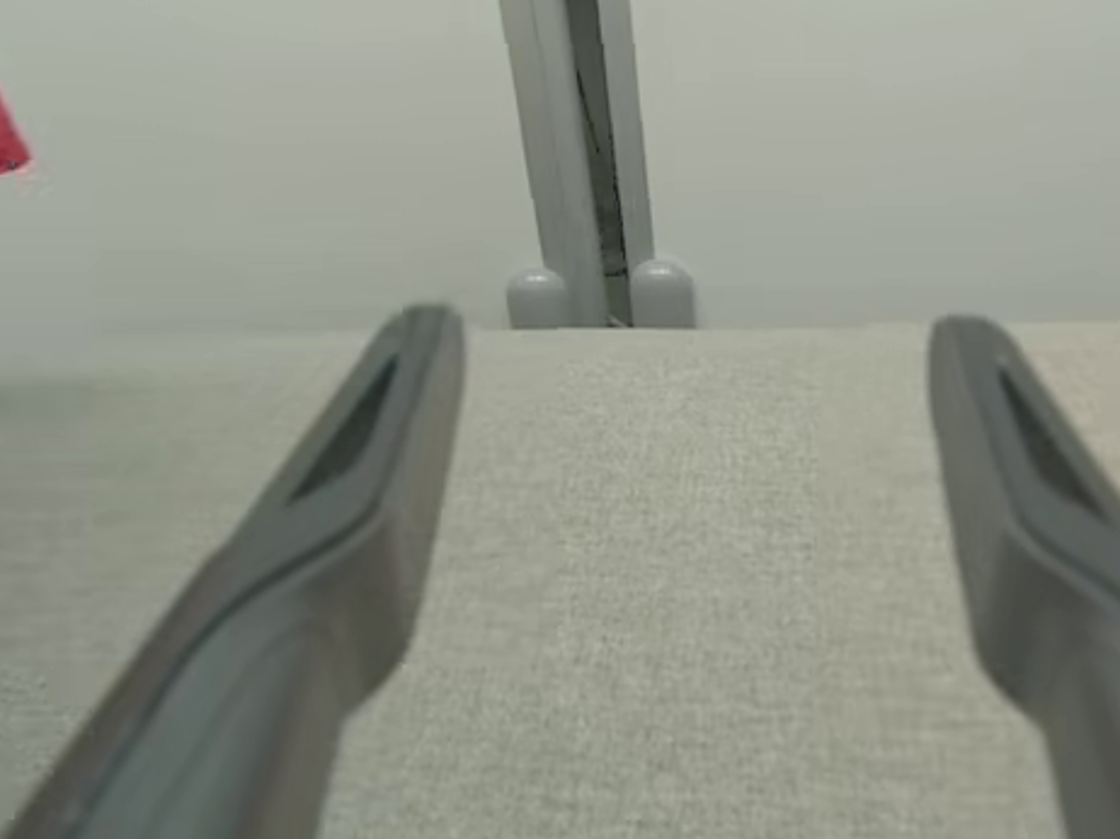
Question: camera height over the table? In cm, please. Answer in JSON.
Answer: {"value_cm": 19.7}

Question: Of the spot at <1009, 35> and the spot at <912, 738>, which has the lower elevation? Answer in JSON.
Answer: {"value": "spot at <912, 738>"}

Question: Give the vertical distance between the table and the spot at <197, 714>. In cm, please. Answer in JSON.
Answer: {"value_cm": 14.8}

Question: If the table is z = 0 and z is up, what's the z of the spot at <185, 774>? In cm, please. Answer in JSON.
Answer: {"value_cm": 14.8}

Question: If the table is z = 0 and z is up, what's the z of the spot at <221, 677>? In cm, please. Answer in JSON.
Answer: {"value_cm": 14.8}

